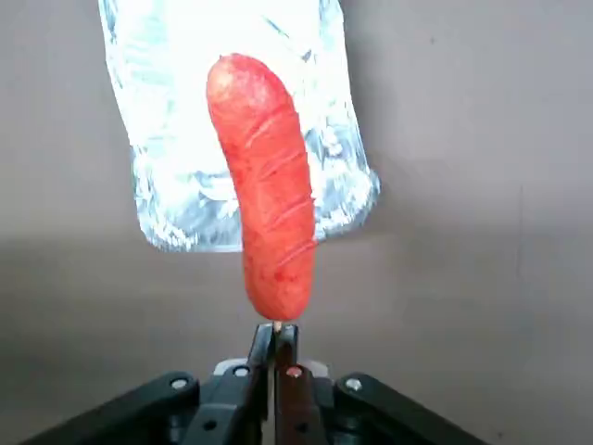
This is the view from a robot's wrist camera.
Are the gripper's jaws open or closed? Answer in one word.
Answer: Closed
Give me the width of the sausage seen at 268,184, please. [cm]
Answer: 2.4
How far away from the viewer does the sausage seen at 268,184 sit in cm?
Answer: 11.2
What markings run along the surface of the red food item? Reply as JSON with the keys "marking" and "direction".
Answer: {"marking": "shallow score lines", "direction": "diagonal"}
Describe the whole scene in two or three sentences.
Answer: A black gripper at the bottom of the view holds a thin stick with a red sausage on it. Behind the sausage is a shiny, silver, foil-covered object on a plain grey surface. Bright light reflects off the foil, while the lower part of the surface is darker.
